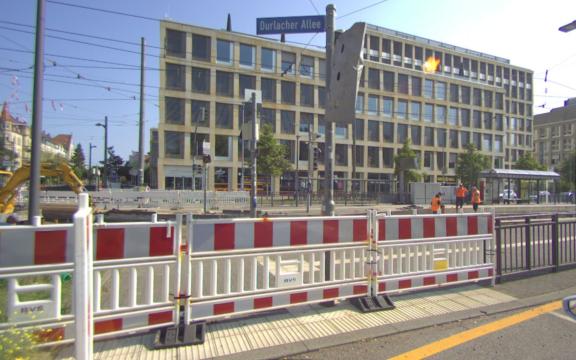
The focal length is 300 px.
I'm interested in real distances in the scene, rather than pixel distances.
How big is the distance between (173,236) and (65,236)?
158 inches

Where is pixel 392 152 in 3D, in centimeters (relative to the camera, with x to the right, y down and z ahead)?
(1357, -374, 3925)

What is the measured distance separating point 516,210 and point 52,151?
26265 millimetres

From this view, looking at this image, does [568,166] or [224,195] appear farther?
[568,166]

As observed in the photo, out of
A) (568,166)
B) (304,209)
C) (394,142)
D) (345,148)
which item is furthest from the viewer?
(568,166)

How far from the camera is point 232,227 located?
46.4 feet

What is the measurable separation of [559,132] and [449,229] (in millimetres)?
104160

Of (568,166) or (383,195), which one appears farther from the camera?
(568,166)

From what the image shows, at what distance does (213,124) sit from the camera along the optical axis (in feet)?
116

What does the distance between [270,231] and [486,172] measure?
833 inches

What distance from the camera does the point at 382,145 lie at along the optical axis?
44274 mm

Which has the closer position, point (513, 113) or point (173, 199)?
point (173, 199)

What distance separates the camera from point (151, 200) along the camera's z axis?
706 inches

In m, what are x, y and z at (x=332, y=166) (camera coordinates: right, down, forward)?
(5.81, -2.08, 40.92)

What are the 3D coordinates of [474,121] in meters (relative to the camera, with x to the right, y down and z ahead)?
(32.78, -10.47, 52.59)

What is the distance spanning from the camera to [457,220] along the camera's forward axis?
4092mm

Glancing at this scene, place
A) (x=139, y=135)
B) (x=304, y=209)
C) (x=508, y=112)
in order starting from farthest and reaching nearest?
(x=508, y=112) > (x=139, y=135) > (x=304, y=209)

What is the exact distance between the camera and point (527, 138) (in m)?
74.3

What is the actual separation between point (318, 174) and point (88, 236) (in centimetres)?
3174

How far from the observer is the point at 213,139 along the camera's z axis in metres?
35.3

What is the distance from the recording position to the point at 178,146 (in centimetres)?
3395

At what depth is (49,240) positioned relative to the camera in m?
9.71

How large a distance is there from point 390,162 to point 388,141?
3052 mm
